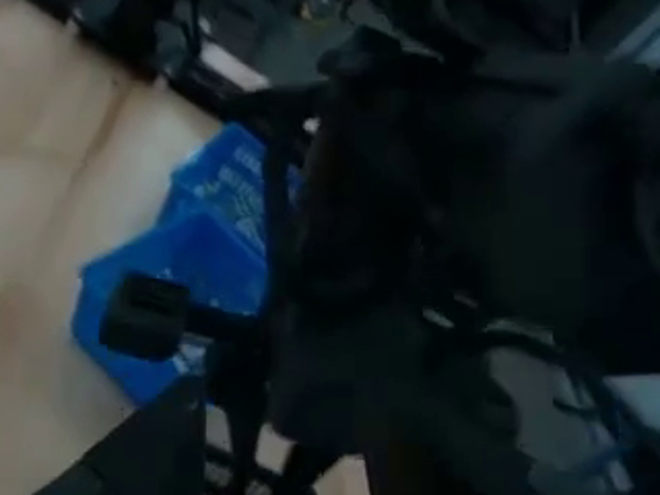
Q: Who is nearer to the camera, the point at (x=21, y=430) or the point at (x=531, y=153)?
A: point at (x=531, y=153)
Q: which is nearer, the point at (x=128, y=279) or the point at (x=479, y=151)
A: point at (x=479, y=151)
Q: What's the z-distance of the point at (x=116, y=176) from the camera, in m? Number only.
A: 0.567
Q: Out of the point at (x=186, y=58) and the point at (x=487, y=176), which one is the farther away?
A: point at (x=186, y=58)
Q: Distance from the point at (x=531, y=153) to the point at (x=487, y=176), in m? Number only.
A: 0.012
